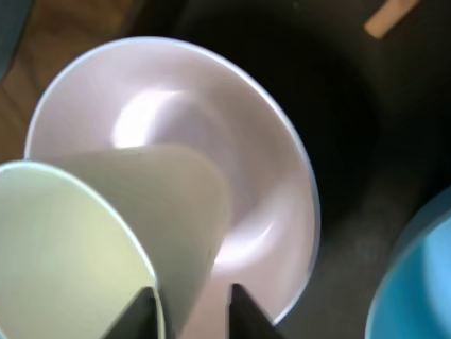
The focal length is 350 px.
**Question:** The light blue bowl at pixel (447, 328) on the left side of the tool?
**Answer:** no

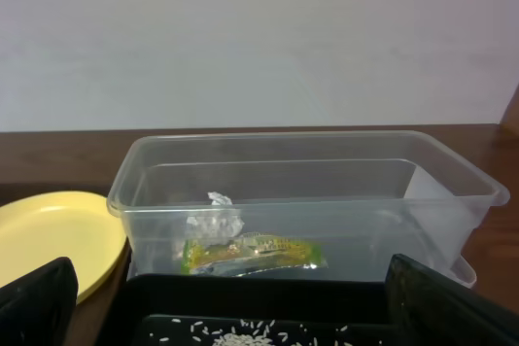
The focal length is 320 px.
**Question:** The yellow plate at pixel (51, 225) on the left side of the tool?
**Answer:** yes

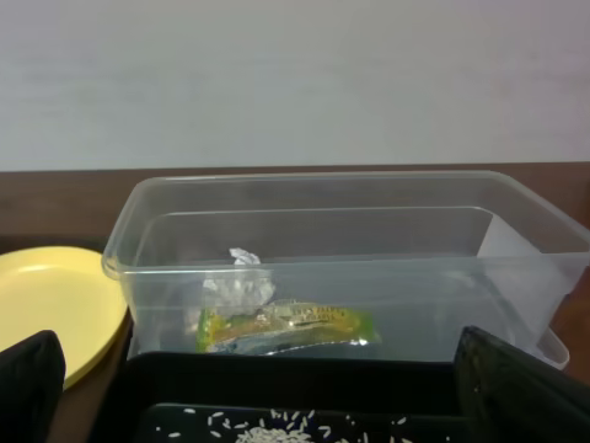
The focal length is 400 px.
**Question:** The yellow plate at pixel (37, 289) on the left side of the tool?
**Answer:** yes

